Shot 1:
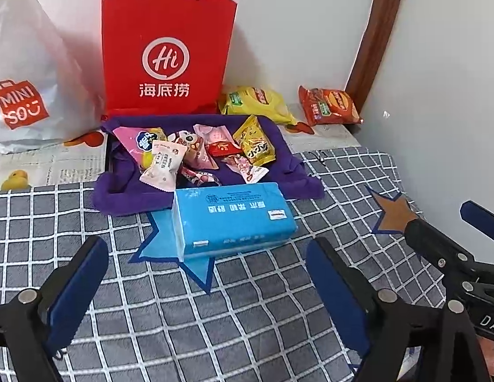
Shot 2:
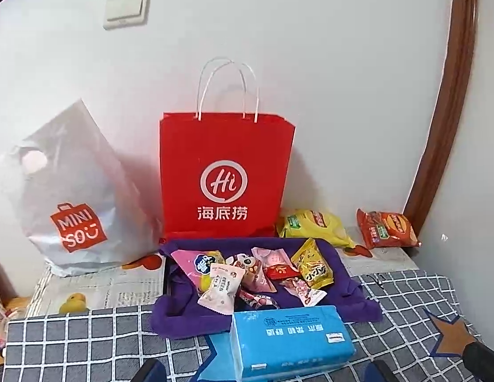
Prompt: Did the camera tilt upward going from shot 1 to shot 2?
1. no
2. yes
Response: 2

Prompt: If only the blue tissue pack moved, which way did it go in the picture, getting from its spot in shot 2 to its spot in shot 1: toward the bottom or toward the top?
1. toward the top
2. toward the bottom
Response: 1

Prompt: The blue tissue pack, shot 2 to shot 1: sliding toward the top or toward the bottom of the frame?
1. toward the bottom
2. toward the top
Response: 2

